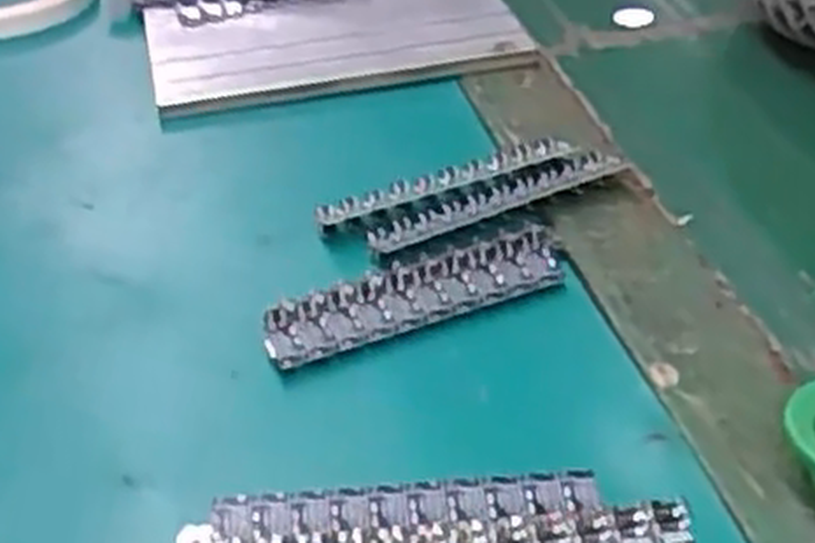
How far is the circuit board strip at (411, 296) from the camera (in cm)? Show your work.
Edge pixels: (264, 342), (555, 249)
True size ≈ 10.7 cm
Apparent size = √((555 - 264)² + (342 - 249)²) = 305 px
Focal length ≈ 1230 px
Distance = focal length × true size / apparent size = 1230 × 10.7 / 305 = 43.2 cm
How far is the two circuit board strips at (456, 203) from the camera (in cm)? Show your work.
Edge pixels: (326, 234), (593, 150)
True size ≈ 11.0 cm
Apparent size = √((593 - 326)² + (234 - 150)²) = 280 px
Distance = focal length × true size / apparent size = 1230 × 11.0 / 280 = 48.3 cm
